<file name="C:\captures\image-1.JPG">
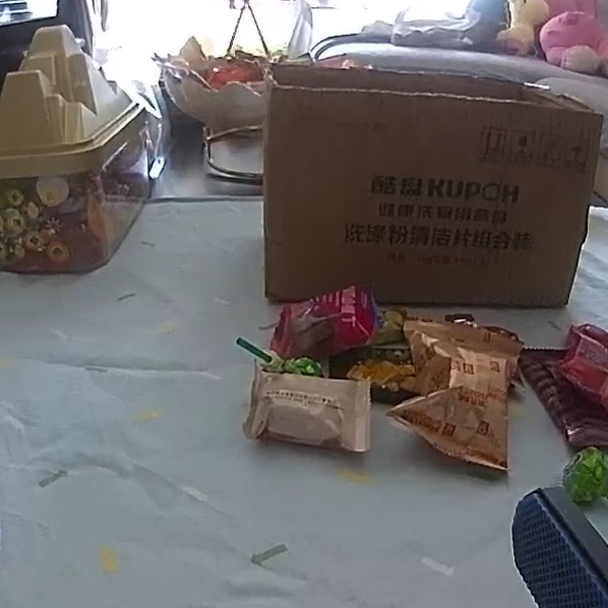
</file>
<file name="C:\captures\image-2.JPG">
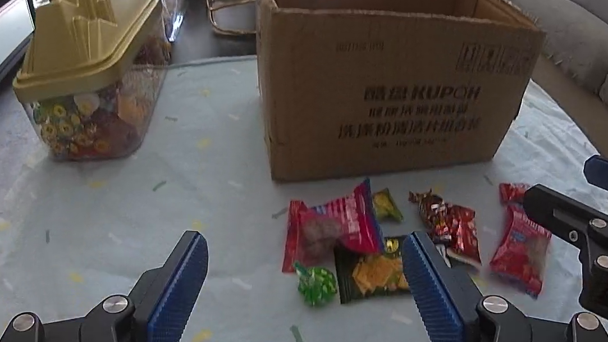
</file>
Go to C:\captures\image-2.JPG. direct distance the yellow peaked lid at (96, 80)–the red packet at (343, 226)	9.0 in
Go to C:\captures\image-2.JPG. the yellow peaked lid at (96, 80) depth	9.7 in
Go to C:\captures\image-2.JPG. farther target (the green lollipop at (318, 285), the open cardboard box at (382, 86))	the open cardboard box
